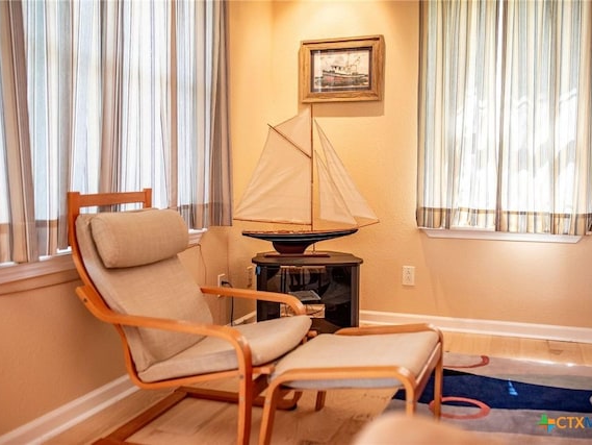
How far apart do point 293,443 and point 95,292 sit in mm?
952

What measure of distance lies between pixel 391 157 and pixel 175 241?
6.34ft

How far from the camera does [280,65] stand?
4504 mm

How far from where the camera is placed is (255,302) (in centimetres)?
439

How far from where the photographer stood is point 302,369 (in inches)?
85.1

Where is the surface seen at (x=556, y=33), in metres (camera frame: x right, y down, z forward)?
(1.50, -1.09, 3.82)

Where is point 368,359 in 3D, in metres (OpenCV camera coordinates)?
(0.25, 0.46, 2.22)

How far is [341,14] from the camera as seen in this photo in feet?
14.3

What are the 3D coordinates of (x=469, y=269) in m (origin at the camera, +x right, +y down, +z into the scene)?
(1.10, 0.30, 4.18)

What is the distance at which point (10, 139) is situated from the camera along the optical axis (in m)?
2.25

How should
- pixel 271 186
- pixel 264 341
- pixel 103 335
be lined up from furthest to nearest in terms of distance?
pixel 271 186 → pixel 103 335 → pixel 264 341

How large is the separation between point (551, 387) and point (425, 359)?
3.90 ft

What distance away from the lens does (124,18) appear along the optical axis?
2901 mm

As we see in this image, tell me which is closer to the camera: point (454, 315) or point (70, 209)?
point (70, 209)

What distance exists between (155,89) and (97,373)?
4.44 feet

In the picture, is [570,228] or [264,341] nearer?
[264,341]

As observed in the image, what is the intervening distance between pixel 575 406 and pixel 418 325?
838 mm

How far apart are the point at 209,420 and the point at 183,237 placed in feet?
2.59

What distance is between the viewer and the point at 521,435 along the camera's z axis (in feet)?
8.44

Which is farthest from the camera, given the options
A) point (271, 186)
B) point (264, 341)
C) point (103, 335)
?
point (271, 186)

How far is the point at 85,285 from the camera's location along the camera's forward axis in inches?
98.2

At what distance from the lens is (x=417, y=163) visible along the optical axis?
419cm

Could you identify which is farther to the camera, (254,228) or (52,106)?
(254,228)
